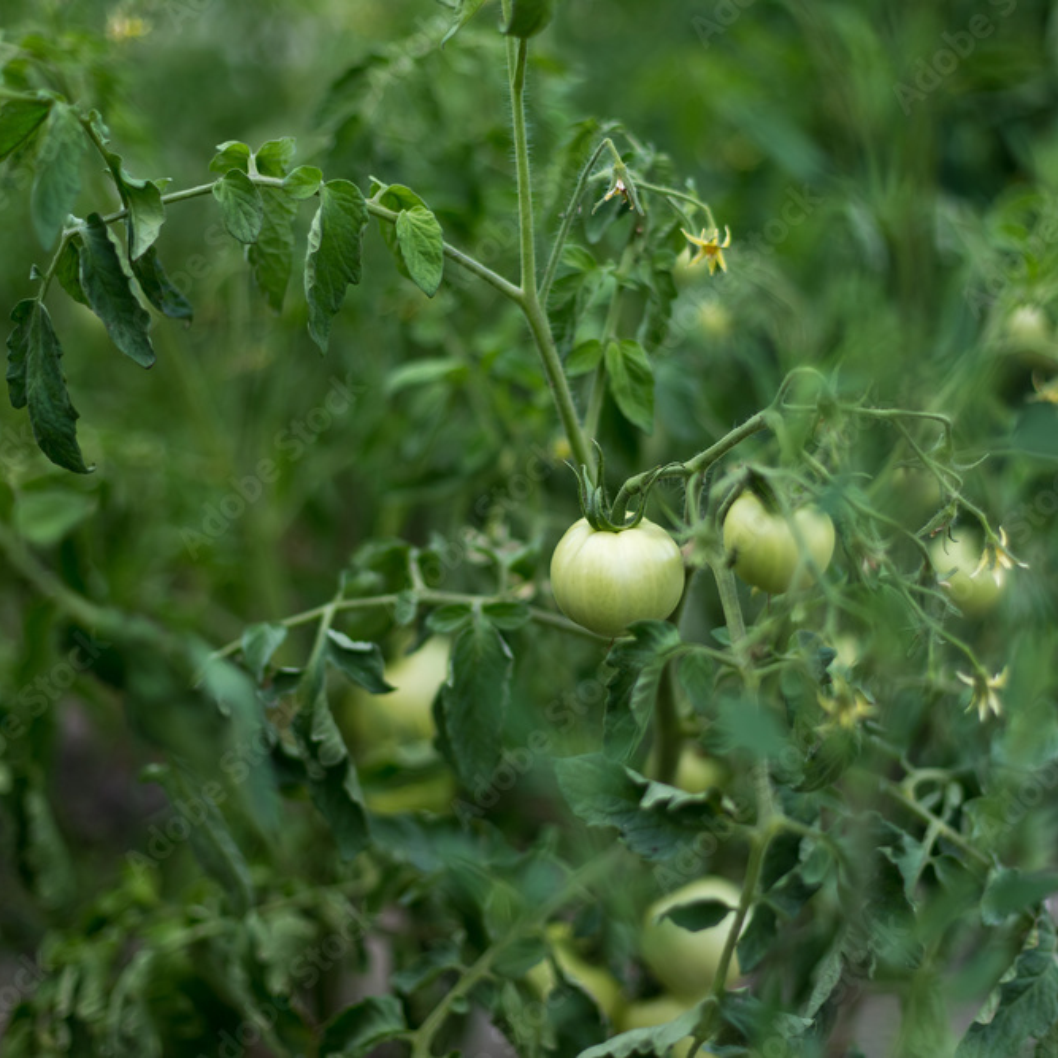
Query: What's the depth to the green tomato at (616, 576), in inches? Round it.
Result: Estimated at 21in.
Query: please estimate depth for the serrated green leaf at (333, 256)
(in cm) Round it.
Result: Depth: 54cm.
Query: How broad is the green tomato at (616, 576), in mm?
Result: About 47mm.
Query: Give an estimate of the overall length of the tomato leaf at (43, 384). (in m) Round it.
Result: Looks like 0.06m.
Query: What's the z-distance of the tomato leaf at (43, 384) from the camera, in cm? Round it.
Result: Estimated at 54cm.
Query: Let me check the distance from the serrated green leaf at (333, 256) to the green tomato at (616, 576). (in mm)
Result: 150mm
